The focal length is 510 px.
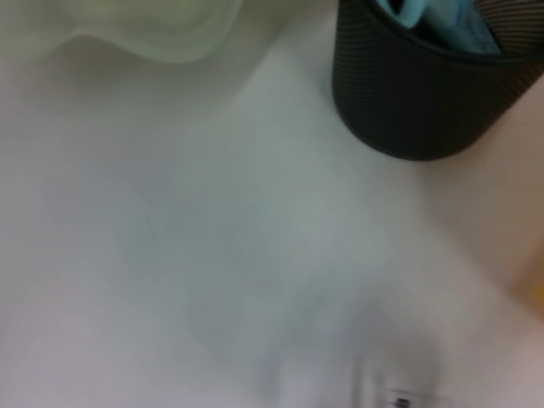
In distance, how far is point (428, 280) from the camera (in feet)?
0.75

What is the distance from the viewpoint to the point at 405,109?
0.614 feet

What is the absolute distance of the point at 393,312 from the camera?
228 millimetres

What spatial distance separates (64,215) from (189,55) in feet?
0.32

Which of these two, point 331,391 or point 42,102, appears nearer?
point 331,391

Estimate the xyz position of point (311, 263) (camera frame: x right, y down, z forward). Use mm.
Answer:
(15, 26, 234)

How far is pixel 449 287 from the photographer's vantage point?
22.8cm

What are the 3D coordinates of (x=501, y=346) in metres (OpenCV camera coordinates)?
(0.096, 0.060, 0.222)

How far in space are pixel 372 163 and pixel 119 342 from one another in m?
0.14

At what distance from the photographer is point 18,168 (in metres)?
0.25

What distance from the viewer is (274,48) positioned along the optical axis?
0.26m

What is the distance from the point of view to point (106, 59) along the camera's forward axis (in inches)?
10.24

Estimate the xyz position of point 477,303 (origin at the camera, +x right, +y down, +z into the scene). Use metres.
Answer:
(0.087, 0.043, 0.226)

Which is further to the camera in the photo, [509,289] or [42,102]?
[42,102]

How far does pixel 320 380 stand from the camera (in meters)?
0.23

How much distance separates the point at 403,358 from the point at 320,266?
53 millimetres

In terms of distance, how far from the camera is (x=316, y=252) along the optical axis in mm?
235

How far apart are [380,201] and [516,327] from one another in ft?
0.26

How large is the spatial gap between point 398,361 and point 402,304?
0.95 inches

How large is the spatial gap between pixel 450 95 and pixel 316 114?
0.296ft
